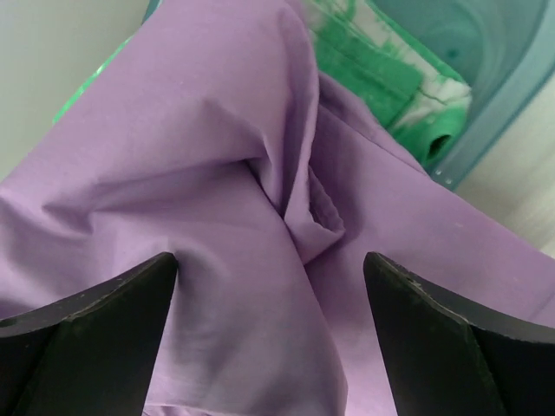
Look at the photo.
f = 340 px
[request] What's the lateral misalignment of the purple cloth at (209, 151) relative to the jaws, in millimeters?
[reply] It comes to 27mm left.
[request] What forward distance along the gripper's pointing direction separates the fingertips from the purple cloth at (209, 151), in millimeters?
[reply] 38mm from the fingertips.
